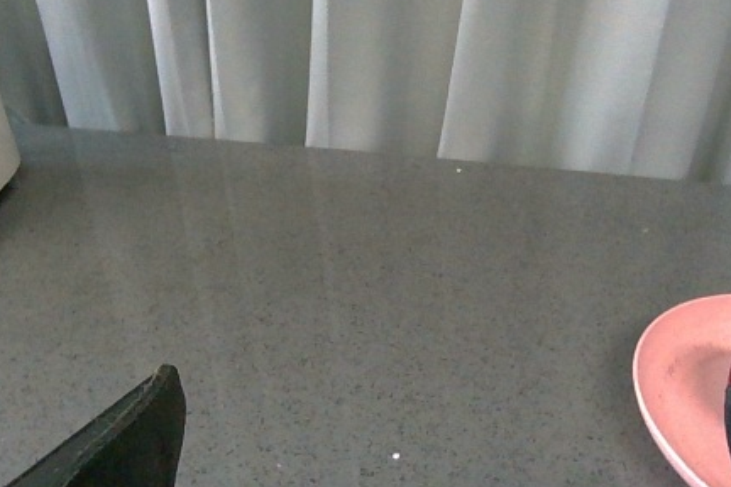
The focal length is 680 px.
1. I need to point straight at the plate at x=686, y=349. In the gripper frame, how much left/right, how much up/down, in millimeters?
Right by 197 mm and down by 218 mm.
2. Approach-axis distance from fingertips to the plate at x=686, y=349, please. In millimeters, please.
288 mm.
